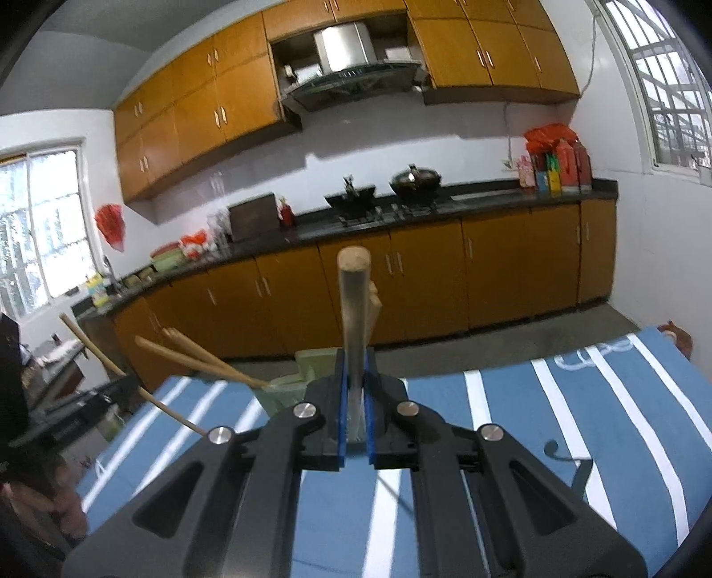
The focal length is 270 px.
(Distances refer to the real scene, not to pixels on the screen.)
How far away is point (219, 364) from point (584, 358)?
0.58 metres

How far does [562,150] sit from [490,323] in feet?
4.03

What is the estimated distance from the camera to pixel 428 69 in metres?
1.15

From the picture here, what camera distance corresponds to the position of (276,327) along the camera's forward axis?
1.63 meters

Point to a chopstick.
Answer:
(354,311)

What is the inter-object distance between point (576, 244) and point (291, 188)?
6.327 feet

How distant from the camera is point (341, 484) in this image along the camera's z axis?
28.8 cm

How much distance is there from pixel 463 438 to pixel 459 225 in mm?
1364

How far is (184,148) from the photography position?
1.44 meters

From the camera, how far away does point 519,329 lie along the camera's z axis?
1.45m

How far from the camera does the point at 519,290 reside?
1369mm

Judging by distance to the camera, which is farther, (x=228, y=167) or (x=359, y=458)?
(x=228, y=167)

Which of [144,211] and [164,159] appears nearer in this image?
[164,159]

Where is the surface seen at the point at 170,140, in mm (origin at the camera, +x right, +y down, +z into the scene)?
(-1333, -1082, 1418)

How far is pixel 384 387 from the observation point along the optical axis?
91 mm

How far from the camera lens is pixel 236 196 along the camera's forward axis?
190.7 centimetres

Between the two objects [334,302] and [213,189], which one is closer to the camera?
[334,302]

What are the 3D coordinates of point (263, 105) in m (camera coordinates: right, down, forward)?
(-0.552, -1.115, 1.306)
